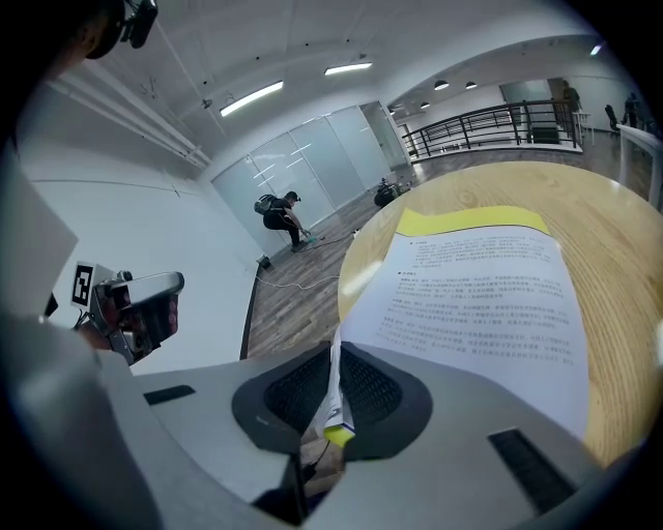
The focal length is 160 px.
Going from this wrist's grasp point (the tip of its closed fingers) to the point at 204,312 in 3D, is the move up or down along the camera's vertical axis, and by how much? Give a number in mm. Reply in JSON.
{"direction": "down", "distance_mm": 386}

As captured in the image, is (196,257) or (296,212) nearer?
(196,257)

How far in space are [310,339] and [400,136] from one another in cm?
579.8

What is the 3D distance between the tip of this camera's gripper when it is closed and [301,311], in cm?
145.1

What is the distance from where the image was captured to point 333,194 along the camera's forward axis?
3884mm

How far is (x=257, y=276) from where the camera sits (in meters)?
2.94

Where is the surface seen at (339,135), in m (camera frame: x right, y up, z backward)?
(0.099, 3.454, -3.364)

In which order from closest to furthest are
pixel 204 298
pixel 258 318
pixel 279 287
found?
pixel 204 298 < pixel 258 318 < pixel 279 287

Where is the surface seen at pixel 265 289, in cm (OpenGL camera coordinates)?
(-112.3, -35.0, -239.2)

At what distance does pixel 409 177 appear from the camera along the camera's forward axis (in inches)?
123.09

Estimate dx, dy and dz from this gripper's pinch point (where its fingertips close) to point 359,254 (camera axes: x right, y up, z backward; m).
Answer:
(0.049, 0.076, -0.158)

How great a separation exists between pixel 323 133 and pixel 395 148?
2.37 meters

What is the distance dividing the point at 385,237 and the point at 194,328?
5.273ft

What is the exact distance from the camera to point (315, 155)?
3383 millimetres

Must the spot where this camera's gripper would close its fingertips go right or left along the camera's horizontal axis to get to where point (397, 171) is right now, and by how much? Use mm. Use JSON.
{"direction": "right", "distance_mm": 1936}

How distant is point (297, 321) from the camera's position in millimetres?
1384

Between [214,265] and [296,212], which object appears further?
[296,212]

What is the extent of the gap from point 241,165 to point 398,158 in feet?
14.86

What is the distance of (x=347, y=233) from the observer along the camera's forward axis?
94.15 inches

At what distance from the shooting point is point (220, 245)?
88.98 inches

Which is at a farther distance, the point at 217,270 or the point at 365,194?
the point at 365,194

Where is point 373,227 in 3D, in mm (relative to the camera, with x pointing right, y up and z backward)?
(80, 85, -320)

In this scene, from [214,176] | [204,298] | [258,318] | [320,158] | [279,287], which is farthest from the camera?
[320,158]

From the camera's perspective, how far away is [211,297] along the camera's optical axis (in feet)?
4.82

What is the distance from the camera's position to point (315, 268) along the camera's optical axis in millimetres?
2026

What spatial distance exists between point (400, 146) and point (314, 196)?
3.27 m

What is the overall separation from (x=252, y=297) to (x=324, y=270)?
132.0 cm
